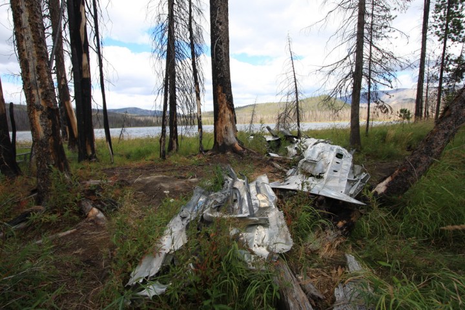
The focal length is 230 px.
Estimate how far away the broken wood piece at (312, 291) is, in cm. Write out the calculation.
Edges: (302, 281), (319, 299)
Real span ≈ 23.0 cm
Span in the image = √((319 - 302)² + (299 - 281)²) = 25 px
Distance from the camera = focal length · real span / span in the image = 230 · 23.0 / 25 = 211.6 cm
